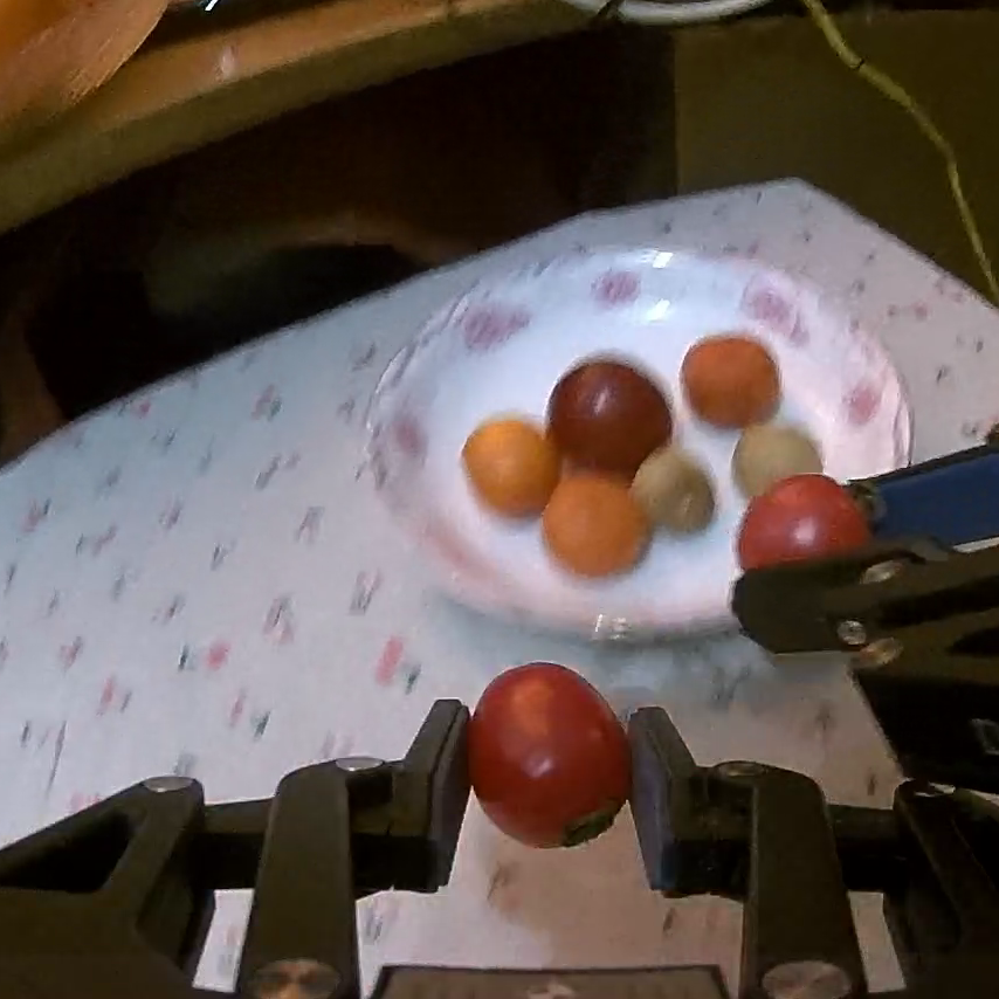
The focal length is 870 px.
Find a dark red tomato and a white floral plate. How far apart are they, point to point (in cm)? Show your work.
Dark red tomato: pixel (551, 763), depth ~ 13.6 cm
White floral plate: pixel (493, 356), depth ~ 32.7 cm
Gap across the image ~ 10.4 cm
Depth gap = 32.7 - 13.6 = 19.1 cm
Total distance = sqrt(gap across the image**2 + depth gap**2) = sqrt(10.4**2 + 19.1**2) = 21.7 cm
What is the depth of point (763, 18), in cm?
37.7
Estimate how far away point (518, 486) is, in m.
0.270
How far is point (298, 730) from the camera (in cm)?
24.6
